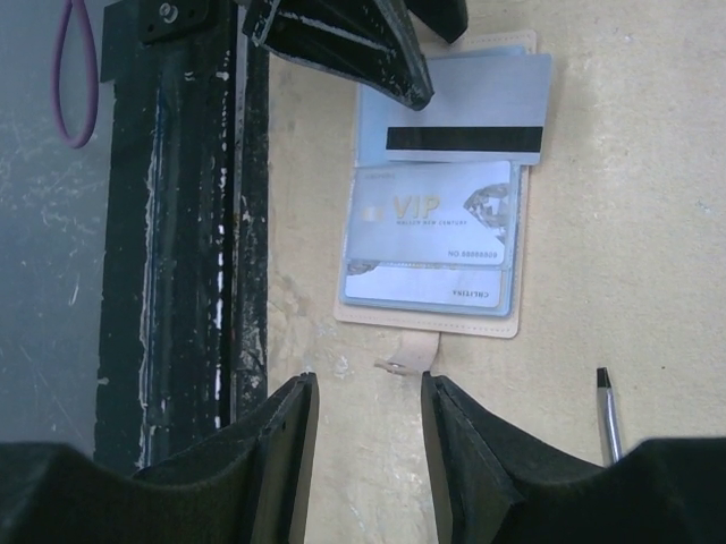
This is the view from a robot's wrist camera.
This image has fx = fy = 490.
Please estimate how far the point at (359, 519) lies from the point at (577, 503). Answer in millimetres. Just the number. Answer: 256
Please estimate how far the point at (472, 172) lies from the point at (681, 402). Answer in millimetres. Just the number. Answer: 144
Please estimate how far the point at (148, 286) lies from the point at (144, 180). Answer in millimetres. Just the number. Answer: 79
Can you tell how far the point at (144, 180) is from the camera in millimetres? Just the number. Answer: 366
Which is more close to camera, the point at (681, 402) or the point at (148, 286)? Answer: point at (681, 402)
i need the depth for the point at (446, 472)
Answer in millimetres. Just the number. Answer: 101
